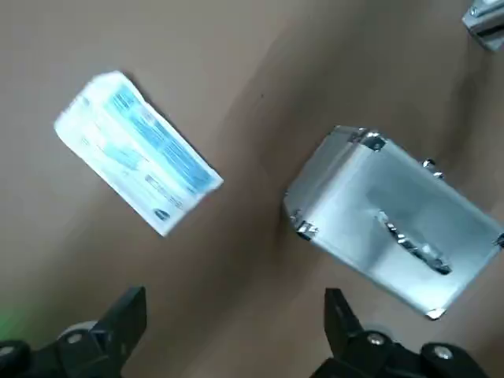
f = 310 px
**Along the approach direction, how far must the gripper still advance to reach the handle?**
234 millimetres

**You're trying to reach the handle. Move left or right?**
Right

